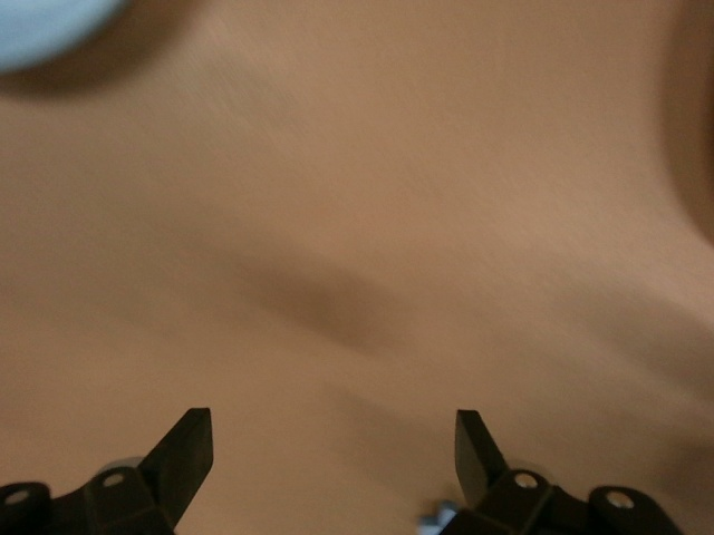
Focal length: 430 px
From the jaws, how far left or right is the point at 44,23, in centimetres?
Left by 11.8 centimeters
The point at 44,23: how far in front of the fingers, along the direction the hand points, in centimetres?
Approximately 2.4 centimeters
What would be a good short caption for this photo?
Open robot gripper above a brown surface
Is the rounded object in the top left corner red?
No, the rounded object in the top left corner is light blue.
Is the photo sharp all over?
No, much of it is blurry
